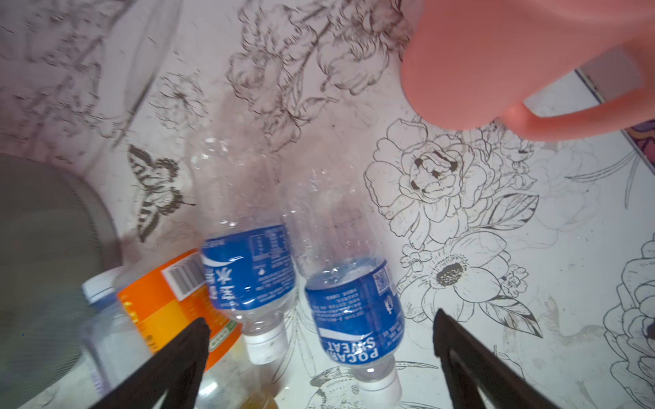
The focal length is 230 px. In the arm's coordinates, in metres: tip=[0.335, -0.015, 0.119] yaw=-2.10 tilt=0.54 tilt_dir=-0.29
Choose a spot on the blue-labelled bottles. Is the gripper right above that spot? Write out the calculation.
Blue-labelled bottles: at (354, 311)
Spot straight below the gripper: (334, 291)
Gap right in the picture ≈ 0.012 m
Gap up in the picture ≈ -0.011 m
Picture right, in the arm's axes = (cos(yaw), sin(yaw)) = (cos(-2.10), sin(-2.10)) = (-0.505, -0.863)
Picture up, in the arm's axes = (-sin(yaw), cos(yaw)) = (0.863, -0.505)
Move = gap right × picture right + gap up × picture up = 0.012 × (-0.505, -0.863) + (-0.011) × (0.863, -0.505) = (-0.016, -0.005) m
New position = tip + move = (0.335, -0.015) + (-0.016, -0.005) = (0.319, -0.020) m
Length of the move = √((-0.016)² + (-0.005)²) = 0.017 m
Lined up (within 0.02 m)? 0.017 < 0.02, so yes
